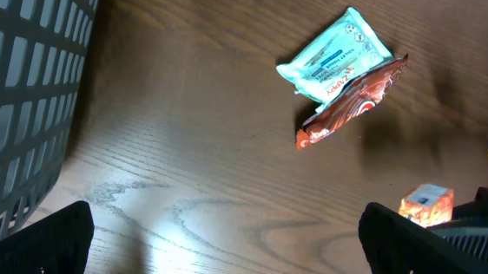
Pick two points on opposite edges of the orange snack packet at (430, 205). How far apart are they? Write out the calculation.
Actual span: about 4.6 cm
Endpoints: (402, 199), (452, 211)
Span in pixels = sqrt((452 - 402)^2 + (211 - 199)^2) = 51 px
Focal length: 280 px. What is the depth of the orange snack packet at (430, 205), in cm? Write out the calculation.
Distance from the camera = focal length * actual span / span in pixels = 280 * 4.6 / 51 = 25.3 cm
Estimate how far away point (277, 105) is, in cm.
36.4
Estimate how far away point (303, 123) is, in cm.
37.2
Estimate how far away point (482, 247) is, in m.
0.26
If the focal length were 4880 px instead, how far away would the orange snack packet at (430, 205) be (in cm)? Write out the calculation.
Distance from the camera = focal length * actual span / span in pixels = 4880 * 4.6 / 51 = 440.2 cm
